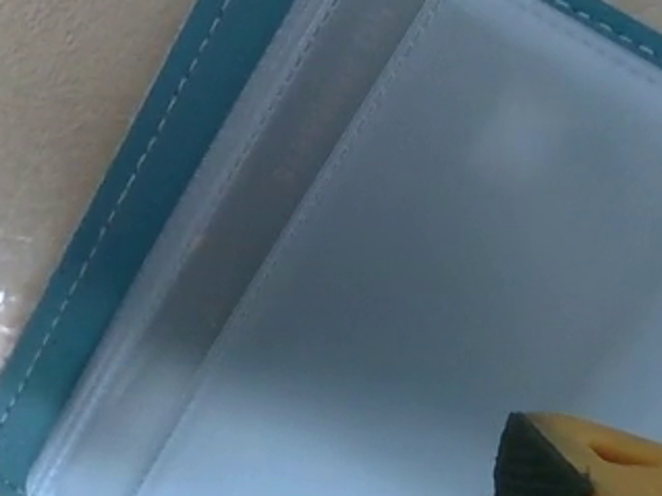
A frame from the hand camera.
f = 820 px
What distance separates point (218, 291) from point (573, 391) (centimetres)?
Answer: 5.0cm
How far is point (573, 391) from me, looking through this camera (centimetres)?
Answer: 11.7cm
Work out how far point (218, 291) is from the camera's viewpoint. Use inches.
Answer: 4.4in
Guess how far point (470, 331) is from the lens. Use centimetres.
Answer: 11.4cm
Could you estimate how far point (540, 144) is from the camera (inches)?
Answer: 4.3in
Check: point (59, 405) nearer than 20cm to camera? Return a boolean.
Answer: True
